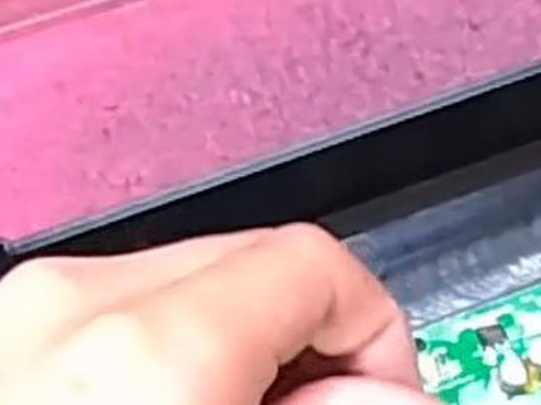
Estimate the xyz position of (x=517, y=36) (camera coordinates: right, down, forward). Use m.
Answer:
(0.069, -0.046, 0.310)

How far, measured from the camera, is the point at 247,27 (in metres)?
0.316

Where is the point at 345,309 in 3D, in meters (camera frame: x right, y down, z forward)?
(0.013, 0.018, 0.192)

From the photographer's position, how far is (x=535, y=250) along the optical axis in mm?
281

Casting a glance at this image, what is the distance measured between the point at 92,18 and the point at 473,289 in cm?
13.2

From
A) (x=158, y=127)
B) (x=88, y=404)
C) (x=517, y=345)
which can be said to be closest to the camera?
(x=88, y=404)

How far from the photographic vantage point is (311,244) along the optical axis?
18.9cm

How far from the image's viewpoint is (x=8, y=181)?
0.997 ft

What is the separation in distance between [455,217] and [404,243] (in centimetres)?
1.5

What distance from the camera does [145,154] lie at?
303mm

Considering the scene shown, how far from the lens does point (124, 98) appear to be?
0.309m

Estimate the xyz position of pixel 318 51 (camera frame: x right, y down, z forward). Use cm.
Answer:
(1.3, -4.2, 31.2)

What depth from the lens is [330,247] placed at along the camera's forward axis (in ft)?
0.629

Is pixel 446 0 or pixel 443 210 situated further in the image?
pixel 446 0

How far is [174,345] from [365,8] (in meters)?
0.179

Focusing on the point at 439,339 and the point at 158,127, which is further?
the point at 158,127

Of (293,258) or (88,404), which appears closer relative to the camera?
(88,404)

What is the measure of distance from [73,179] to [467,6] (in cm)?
12.0

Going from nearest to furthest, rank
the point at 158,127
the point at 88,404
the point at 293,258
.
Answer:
1. the point at 88,404
2. the point at 293,258
3. the point at 158,127

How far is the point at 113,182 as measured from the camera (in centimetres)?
30.0

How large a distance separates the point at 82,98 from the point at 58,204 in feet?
0.101

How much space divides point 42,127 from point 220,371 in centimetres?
16.1

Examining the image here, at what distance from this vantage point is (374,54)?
1.019 ft
